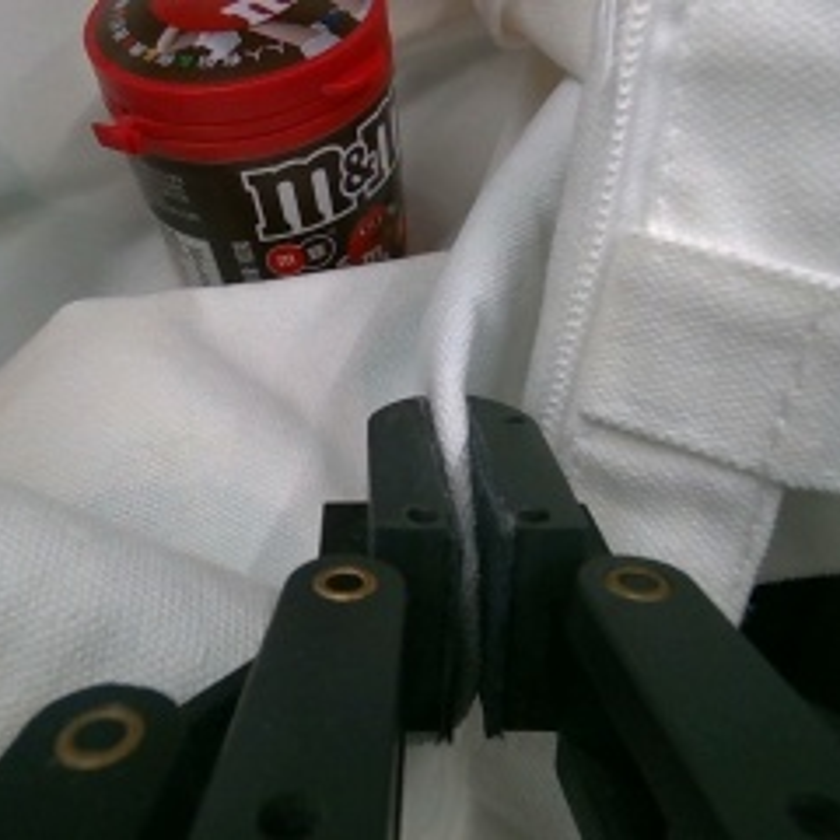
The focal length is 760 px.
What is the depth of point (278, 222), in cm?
16.6
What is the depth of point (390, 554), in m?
0.08
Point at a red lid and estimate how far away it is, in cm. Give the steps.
Pixel: (229, 92)
Edge pixels: (99, 80), (390, 80)
Size in the image = 390 - 99 = 291 px
Physical size ≈ 5.8 cm
Distance from the camera = focal length × physical size / size in the image = 760 × 5.8 / 291 = 15.1 cm
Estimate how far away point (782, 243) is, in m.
0.09
